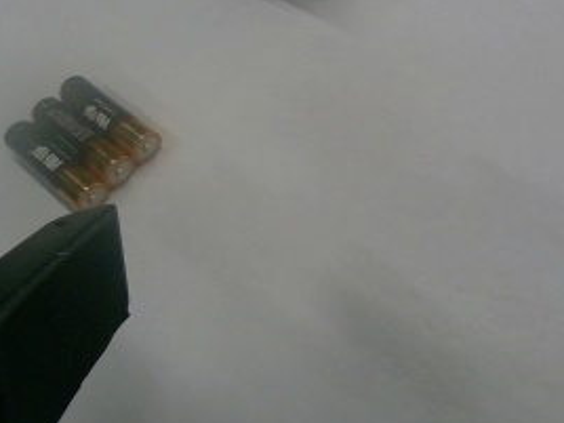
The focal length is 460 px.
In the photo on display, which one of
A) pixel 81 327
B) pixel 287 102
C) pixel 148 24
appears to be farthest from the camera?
pixel 148 24

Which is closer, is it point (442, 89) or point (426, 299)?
point (426, 299)

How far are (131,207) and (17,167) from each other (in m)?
0.056

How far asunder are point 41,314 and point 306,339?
0.104 meters

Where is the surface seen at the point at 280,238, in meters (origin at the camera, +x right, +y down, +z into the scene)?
(0.000, 0.010, 0.173)

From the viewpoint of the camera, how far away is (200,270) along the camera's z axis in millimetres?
171

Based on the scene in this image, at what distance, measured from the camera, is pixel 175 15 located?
0.735 ft

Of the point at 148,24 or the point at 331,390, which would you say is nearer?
the point at 331,390

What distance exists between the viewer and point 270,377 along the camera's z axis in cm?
15.4

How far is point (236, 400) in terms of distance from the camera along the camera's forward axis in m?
0.153

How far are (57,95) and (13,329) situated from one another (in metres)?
0.178

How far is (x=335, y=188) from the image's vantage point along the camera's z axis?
0.178m

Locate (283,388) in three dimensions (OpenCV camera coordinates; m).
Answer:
(0.001, 0.058, 0.152)

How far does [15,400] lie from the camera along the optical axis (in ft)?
0.205

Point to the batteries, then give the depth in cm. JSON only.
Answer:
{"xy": [83, 142], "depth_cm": 18.2}

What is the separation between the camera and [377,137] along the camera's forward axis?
18.5 centimetres

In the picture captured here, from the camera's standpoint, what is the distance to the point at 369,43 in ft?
0.673

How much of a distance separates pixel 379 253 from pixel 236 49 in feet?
0.380
